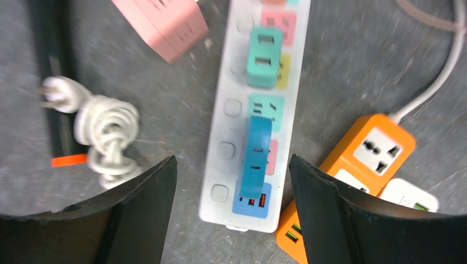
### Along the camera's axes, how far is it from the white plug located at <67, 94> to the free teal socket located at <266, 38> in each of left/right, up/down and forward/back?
right by 187 millimeters, up by 39 millimeters, back by 38 millimeters

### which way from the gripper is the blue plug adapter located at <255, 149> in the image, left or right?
right

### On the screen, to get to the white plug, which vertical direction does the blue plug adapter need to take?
up

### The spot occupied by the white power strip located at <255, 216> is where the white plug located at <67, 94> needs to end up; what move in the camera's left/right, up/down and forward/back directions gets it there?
right by 181 millimeters, down by 117 millimeters, forward by 1 millimeter

